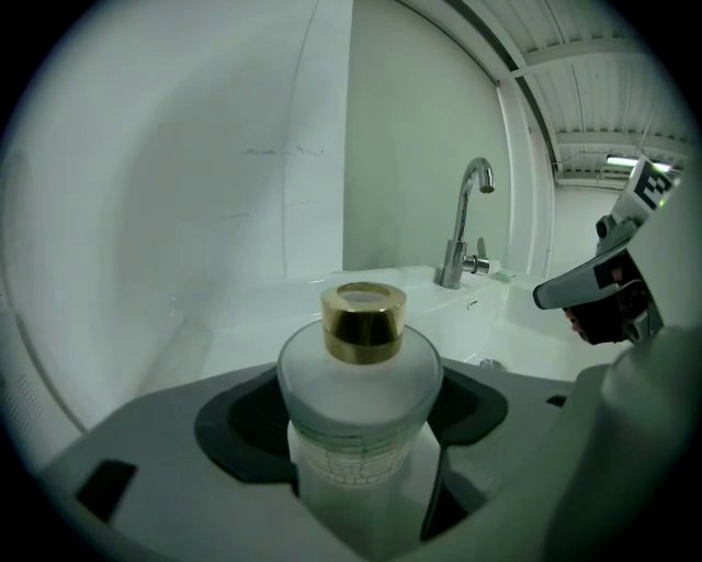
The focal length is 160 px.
Determine whether the surface at [281, 181] is positioned at a distance of less than 400 mm from the camera.

Yes.

is the camera less than 500 mm away from the surface at [471, 330]

Yes.

The surface at [437, 251] or the surface at [432, 313], farther from camera?

The surface at [437, 251].

Report the depth value at the surface at [267, 194].

Approx. 209 mm.

distance camera the surface at [304, 240]

Approx. 246 mm.

How far does the camera sit from the surface at [249, 200]?

Approx. 201 mm.

